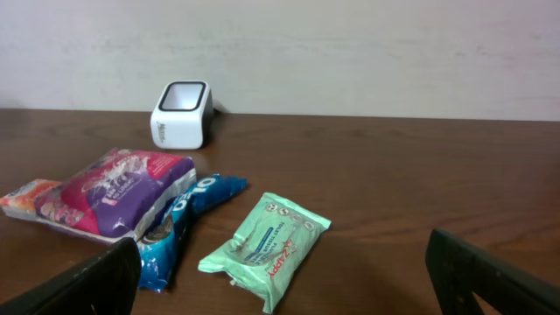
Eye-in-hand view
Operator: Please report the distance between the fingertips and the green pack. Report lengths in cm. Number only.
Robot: 17.2
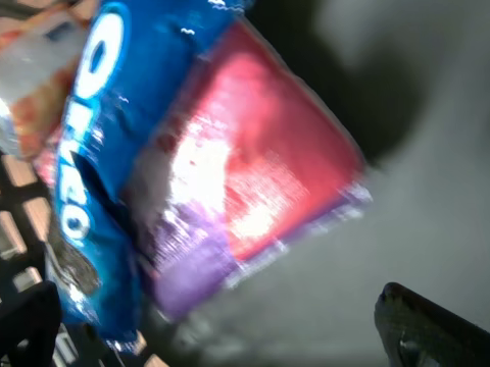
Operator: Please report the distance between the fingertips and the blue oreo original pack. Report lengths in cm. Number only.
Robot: 8.0
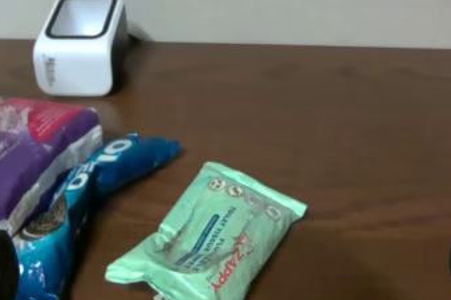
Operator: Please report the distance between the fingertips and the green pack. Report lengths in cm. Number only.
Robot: 17.2
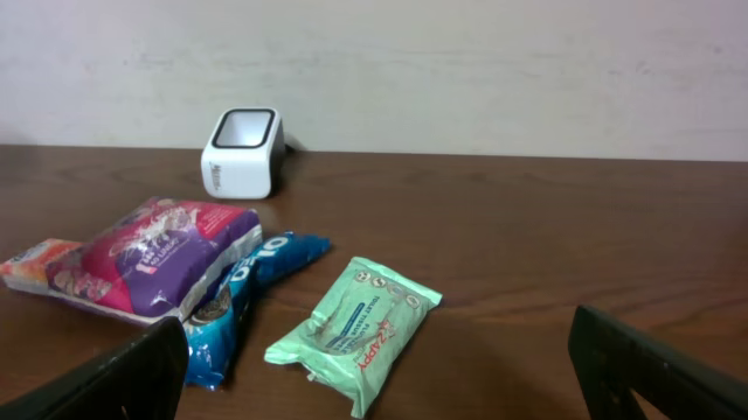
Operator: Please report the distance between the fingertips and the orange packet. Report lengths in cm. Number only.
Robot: 39.0
